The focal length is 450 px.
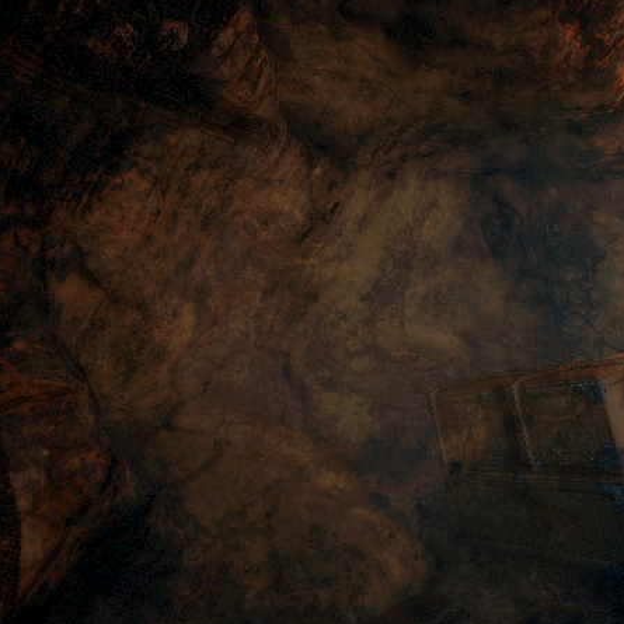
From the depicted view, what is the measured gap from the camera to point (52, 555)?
2.64m

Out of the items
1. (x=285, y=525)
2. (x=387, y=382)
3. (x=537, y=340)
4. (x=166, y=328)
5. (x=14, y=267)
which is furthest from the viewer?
(x=537, y=340)

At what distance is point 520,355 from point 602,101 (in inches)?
244

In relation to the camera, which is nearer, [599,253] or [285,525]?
[285,525]

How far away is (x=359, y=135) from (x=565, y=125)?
10.4 feet

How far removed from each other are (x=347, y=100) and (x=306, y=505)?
14.4ft

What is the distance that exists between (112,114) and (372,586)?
4546 millimetres

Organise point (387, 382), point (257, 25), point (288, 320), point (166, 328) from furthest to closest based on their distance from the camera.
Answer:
point (387, 382) → point (288, 320) → point (166, 328) → point (257, 25)

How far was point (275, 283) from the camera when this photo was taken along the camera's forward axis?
6.49m

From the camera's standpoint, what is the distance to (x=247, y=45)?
3.40m

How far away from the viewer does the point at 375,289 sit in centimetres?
858

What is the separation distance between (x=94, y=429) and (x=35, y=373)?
46 cm

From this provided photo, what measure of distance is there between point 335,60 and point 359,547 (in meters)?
4.82

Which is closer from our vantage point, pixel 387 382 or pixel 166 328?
pixel 166 328

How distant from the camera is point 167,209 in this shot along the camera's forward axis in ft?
14.3

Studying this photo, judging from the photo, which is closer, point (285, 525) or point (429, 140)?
point (285, 525)

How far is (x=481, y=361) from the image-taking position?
9.48m

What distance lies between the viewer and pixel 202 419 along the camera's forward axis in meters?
5.12

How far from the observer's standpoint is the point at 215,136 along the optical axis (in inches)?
163

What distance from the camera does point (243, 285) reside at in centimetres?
630

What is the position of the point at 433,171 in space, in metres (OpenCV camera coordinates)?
(2.15, -2.47, 7.46)

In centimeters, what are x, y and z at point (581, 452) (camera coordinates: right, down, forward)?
(264, 136, 434)

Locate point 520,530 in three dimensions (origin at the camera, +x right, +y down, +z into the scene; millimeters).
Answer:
(2224, 2284, 4848)
